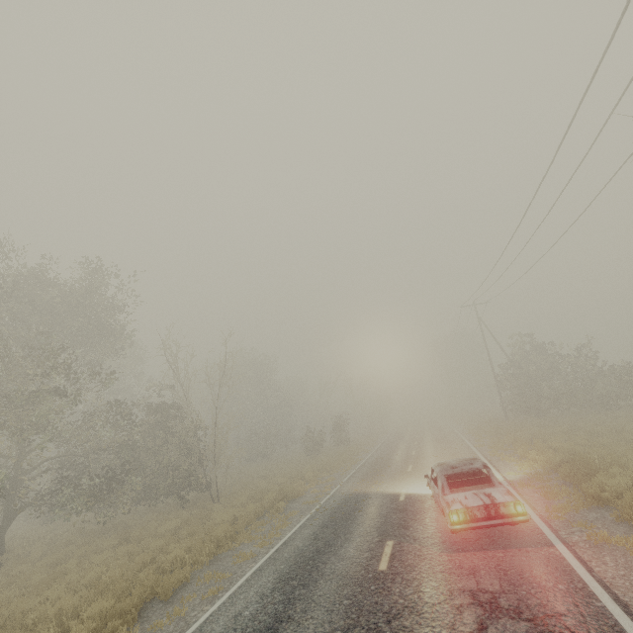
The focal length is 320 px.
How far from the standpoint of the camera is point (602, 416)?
2003cm

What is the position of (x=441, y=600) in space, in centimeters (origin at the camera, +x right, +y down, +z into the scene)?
(215, 488, 543)

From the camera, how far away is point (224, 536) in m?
11.3

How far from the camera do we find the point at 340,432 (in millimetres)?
33719

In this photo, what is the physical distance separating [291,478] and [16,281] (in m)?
18.2

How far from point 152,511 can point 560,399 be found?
30.8 m

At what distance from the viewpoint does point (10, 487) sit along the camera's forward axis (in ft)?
49.7

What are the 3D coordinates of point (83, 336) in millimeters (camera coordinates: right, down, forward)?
(-13983, 1217, 19000)

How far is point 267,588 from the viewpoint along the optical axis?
23.3 feet

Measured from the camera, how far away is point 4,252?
52.5ft

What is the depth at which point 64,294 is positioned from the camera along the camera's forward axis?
1678 centimetres

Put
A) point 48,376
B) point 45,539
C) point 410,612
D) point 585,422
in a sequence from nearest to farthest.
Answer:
1. point 410,612
2. point 48,376
3. point 45,539
4. point 585,422

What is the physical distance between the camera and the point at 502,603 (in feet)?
16.8

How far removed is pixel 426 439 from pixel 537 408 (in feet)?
31.0

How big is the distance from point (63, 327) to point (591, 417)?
31.8 meters

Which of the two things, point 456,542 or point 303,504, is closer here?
point 456,542

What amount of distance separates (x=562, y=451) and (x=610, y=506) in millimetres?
5396

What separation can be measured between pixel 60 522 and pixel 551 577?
26926 mm

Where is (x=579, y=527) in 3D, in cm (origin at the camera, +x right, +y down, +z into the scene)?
(628, 505, 757)

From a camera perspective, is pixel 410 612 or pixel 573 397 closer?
pixel 410 612

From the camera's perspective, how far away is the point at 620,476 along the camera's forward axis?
9.20m

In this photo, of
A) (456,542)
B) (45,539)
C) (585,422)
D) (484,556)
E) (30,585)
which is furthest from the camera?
(585,422)

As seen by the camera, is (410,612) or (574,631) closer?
(574,631)
